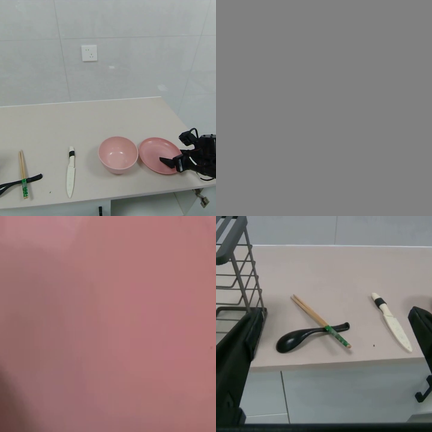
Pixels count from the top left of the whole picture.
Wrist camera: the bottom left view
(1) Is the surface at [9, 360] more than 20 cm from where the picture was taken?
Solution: No.
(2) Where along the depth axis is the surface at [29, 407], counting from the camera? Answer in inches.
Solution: The camera is 5.0 in from the surface at [29, 407].
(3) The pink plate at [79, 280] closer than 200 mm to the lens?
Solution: Yes.
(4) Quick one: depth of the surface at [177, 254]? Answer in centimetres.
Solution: It's 13.3 cm away.
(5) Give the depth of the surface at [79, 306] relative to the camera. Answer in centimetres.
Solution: The depth is 13.4 cm.
